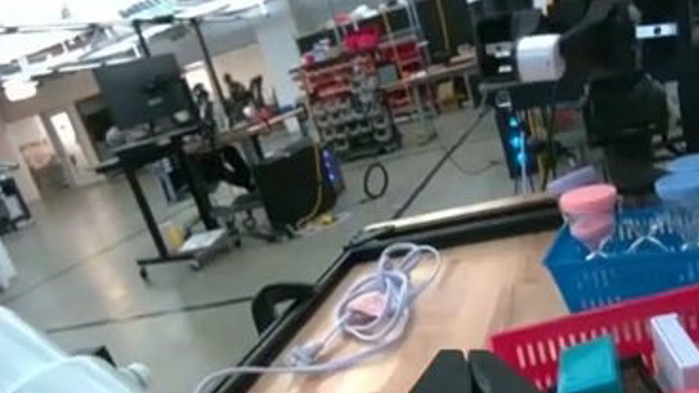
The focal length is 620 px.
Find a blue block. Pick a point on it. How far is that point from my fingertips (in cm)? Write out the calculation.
Where the fingertips would meet: pixel (472, 375), depth ~ 11.0 cm
Blue block: pixel (589, 373), depth ~ 35.0 cm
Forward = object depth - fingertip depth = 35.0 - 11.0 = 24.0 cm
Right of the fingertips ~ 8.9 cm
Down from the fingertips ~ 4.1 cm
Total distance = sqrt(forward**2 + right**2 + down**2) = sqrt(24.0**2 + 8.9**2 + 4.1**2) = 25.9 cm
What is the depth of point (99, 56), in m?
4.781
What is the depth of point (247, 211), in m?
4.608
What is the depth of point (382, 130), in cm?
503.2
